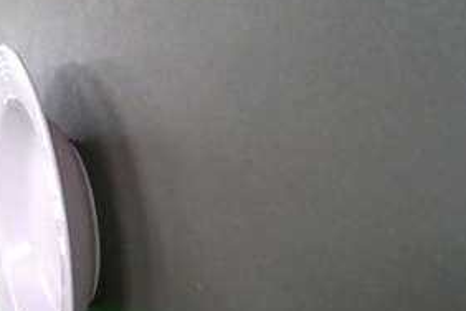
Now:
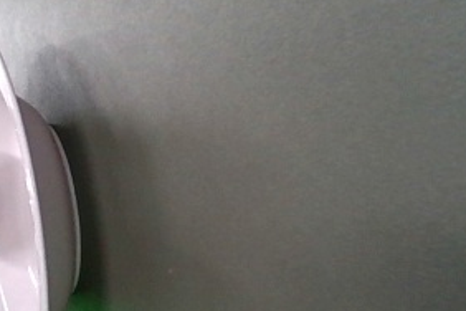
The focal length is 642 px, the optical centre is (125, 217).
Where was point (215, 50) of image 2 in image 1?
[255, 78]
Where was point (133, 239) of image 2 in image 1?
[158, 254]
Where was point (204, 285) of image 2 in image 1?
[235, 301]
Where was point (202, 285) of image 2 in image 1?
[233, 301]
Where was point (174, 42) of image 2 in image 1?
[210, 68]
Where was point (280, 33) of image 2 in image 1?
[324, 67]
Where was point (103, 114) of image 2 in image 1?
[130, 133]
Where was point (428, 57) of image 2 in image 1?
out of view
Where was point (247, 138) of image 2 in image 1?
[286, 163]
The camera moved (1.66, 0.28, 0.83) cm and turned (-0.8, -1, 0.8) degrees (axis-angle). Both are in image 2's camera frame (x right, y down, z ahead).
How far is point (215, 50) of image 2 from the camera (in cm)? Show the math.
Match in image 1: (255, 78)
Lens distortion: small
Without the rotation = (255, 78) rotated by (0.8, 1, -0.8) degrees = (265, 66)
Parallax in x = 265 - 215 = 50 px
Pixels from centre = 265 - 125 = 140 px
Depth = (focal length * move right - pixels from centre * move ahead) / parallax = (642 * 1.66 - 140 * 0.83) / 50 = (1065.72 - 116.2) / 50 = 949.52 / 50 = 19.0 cm
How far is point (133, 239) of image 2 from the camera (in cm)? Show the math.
Match in image 1: (158, 254)
Lens distortion: small
Without the rotation = (158, 254) rotated by (0.8, 1, -0.8) degrees = (170, 245)
Parallax in x = 170 - 133 = 37 px
Pixels from centre = 170 - 125 = 45 px
Depth = (focal length * move right - pixels from centre * move ahead) / parallax = (642 * 1.66 - 45 * 0.83) / 37 = (1065.72 - 37.35) / 37 = 1028.37 / 37 = 27.8 cm
